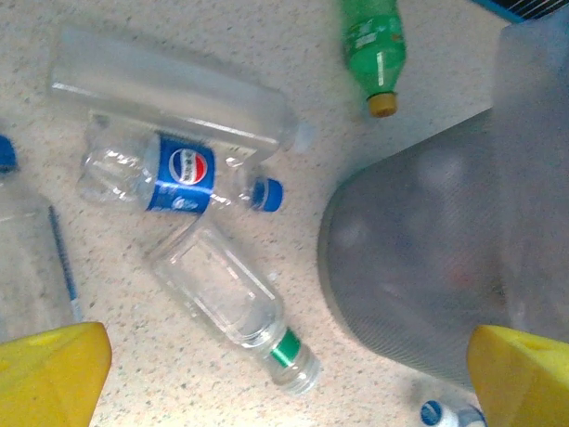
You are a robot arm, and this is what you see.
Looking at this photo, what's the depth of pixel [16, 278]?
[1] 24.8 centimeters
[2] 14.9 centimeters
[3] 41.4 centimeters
[1]
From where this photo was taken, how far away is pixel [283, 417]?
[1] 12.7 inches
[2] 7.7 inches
[1]
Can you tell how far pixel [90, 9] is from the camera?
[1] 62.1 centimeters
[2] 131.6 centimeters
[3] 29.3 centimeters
[3]
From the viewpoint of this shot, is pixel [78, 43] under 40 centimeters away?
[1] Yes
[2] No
[1]
